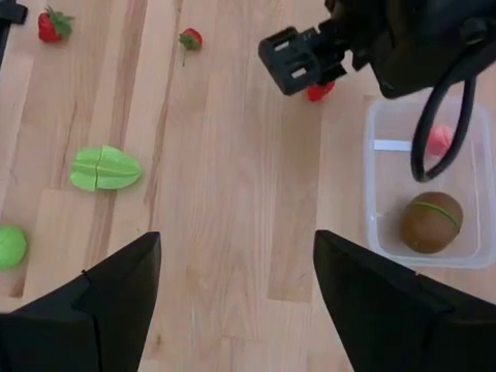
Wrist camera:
**Trimming the image upward from its lower edge, which of the brown oval fruit @ column 431, row 223 or the strawberry @ column 54, row 22 is the last to be trimmed off?
Options: the brown oval fruit | the strawberry**
the strawberry

**After swapping the strawberry @ column 54, row 22 with the brown oval fruit @ column 431, row 223, is the brown oval fruit @ column 431, row 223 on the left or right side of the strawberry @ column 54, row 22, as seen by the camera?
Options: left | right**
left

**Seen from the camera, does reaching the brown oval fruit @ column 431, row 223 from its left put the hand between the strawberry @ column 54, row 22 and the brown oval fruit @ column 431, row 223?
Options: no | yes**
yes

